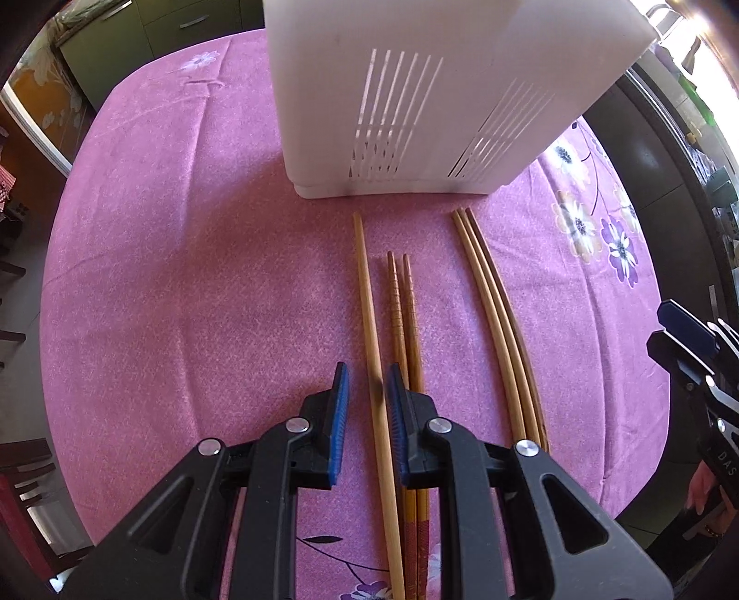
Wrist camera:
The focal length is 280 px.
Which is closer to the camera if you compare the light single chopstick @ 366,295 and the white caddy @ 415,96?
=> the white caddy
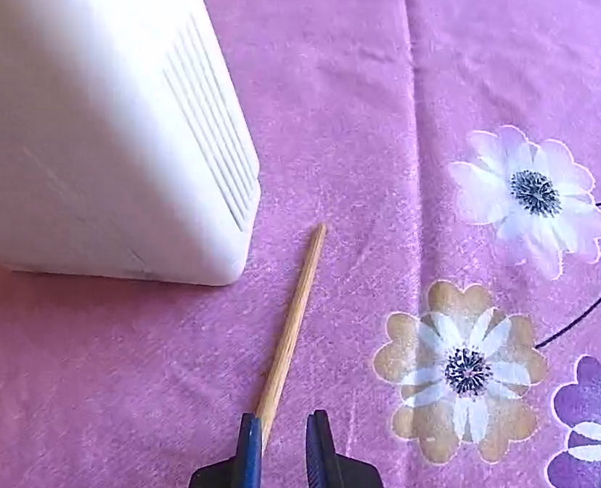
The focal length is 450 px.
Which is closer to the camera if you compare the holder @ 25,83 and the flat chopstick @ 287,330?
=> the holder
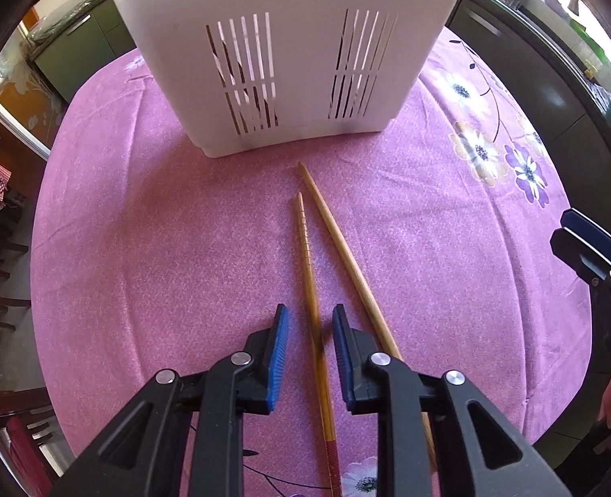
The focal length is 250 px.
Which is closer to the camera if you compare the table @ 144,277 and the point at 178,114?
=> the point at 178,114
